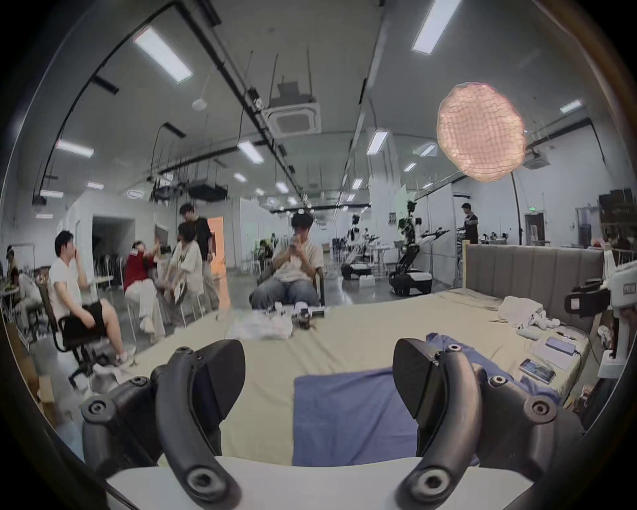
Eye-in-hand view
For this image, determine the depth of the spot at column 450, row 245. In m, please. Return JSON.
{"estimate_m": 2.7}

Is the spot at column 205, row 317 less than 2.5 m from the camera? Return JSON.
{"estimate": true}

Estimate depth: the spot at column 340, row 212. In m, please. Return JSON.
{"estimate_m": 7.9}

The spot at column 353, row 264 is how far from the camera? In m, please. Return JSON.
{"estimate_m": 4.5}

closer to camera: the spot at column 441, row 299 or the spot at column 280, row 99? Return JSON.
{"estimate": "spot at column 441, row 299"}

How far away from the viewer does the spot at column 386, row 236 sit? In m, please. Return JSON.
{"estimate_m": 5.8}

